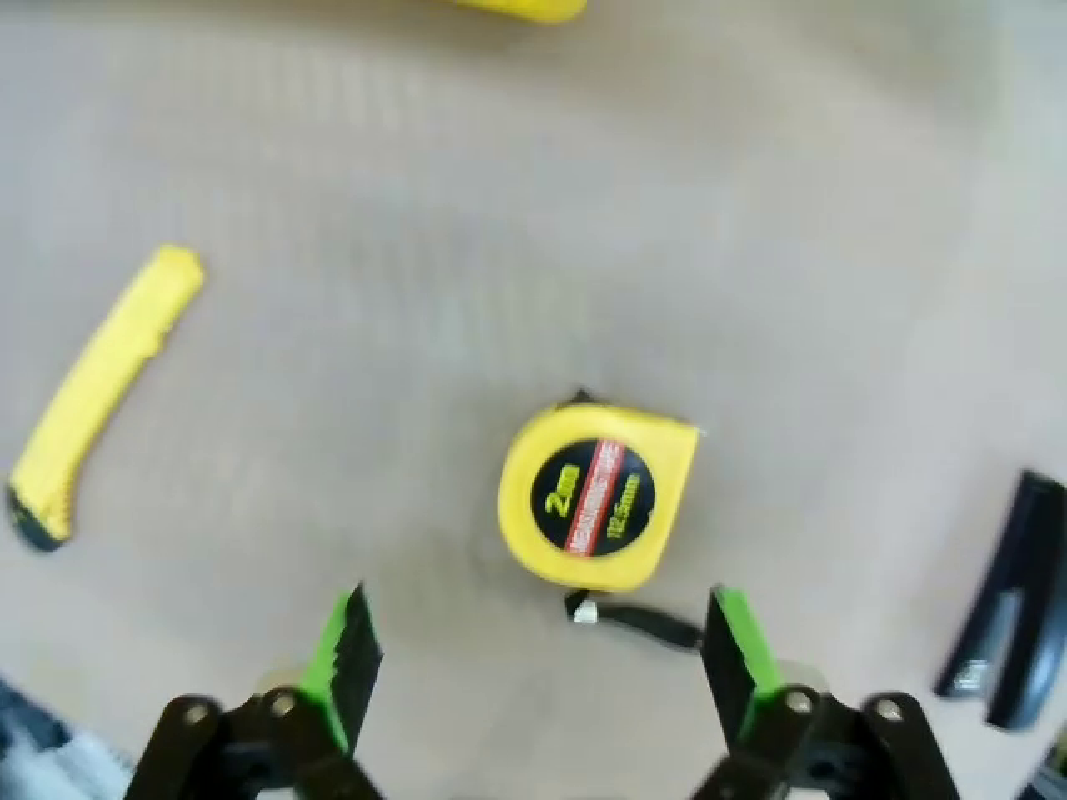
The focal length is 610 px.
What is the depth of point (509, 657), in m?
0.218
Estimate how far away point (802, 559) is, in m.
0.217
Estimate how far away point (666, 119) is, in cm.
18.8
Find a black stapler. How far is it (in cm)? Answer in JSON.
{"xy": [1009, 605], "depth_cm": 21.0}
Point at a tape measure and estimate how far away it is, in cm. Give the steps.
Position in the image: (596, 497)
Edge pixels: (563, 583), (614, 407)
Size in pixels = sqrt((614 - 563)^2 + (583 - 407)^2) = 183 px
True size ≈ 5.9 cm
Distance from the camera = focal length * true size / size in pixels = 610 * 5.9 / 183 = 19.7 cm
